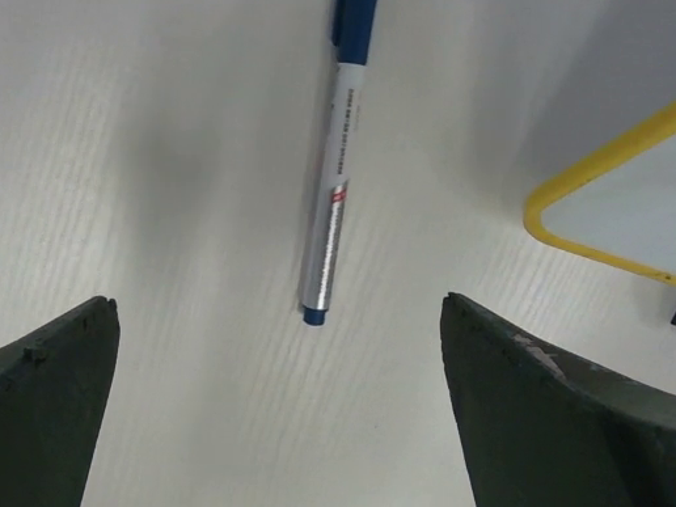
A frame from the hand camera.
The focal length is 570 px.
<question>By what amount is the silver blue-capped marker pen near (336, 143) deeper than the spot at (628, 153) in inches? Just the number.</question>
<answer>1.7</answer>
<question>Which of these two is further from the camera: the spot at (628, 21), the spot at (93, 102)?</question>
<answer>spot at (628, 21)</answer>
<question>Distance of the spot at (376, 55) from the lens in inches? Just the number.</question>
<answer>8.1</answer>
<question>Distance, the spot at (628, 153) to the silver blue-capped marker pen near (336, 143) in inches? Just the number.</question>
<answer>3.7</answer>
